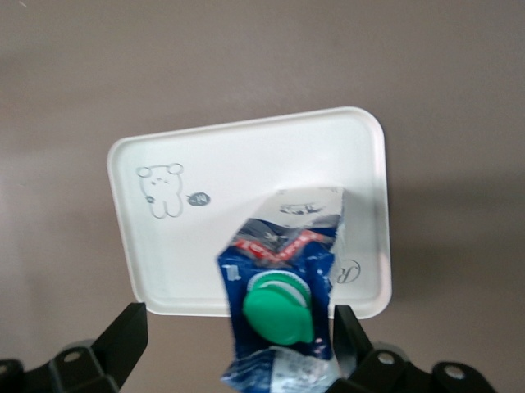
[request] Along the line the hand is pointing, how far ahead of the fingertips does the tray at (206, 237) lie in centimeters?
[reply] 19.8 centimetres.
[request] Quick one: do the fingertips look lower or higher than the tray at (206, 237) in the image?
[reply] Lower.
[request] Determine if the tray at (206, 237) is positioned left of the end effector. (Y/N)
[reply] Y.
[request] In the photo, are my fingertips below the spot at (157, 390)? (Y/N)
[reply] N.
